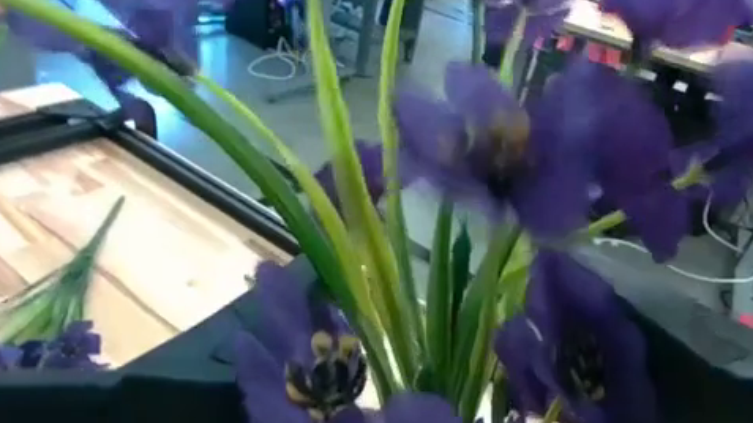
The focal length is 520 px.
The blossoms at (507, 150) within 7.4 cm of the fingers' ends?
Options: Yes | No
Yes

